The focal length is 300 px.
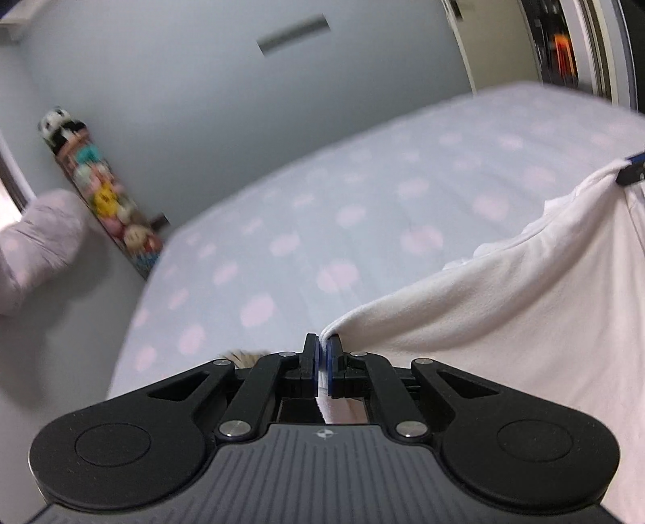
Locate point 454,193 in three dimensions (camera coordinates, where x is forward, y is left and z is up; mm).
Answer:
(516, -249, 143)

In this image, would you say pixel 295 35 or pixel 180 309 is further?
pixel 295 35

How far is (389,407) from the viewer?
0.07m

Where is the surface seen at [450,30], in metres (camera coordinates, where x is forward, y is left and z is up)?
(1.291, -0.797, 1.482)

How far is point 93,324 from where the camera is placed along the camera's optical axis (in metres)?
1.21

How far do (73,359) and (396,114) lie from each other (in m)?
2.21

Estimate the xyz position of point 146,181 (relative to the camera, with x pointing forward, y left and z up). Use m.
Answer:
(1.619, 1.126, 0.561)

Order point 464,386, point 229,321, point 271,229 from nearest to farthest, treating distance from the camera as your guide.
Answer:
point 464,386
point 229,321
point 271,229

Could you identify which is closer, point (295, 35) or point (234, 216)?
point (234, 216)

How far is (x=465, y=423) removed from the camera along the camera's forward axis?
5.8 cm

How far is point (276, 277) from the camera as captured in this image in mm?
539

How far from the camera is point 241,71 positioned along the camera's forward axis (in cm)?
138.5

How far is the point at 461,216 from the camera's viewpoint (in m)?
0.46

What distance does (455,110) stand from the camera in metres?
0.86

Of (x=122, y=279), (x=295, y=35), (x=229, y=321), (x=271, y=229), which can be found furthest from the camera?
(x=122, y=279)

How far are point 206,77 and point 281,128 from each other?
0.56 metres

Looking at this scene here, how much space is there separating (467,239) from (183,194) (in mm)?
1777

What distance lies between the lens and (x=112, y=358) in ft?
4.08

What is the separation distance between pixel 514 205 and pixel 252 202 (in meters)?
0.73

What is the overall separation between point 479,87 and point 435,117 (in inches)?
43.40

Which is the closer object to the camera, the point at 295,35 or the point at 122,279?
the point at 295,35

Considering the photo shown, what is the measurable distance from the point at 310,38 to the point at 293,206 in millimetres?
1300

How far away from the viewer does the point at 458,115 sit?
2.677 ft
